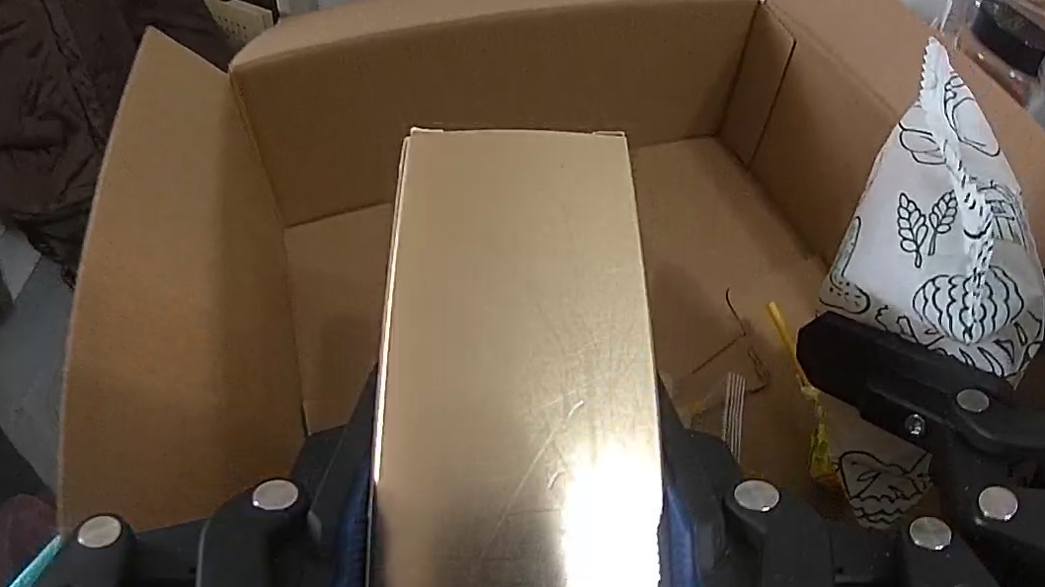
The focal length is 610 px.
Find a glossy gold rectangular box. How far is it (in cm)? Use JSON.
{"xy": [514, 522], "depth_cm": 8.2}
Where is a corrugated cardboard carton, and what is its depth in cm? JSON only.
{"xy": [228, 309], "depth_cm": 14.6}
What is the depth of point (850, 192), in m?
0.23
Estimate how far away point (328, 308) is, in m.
0.23
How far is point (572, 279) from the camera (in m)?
0.10
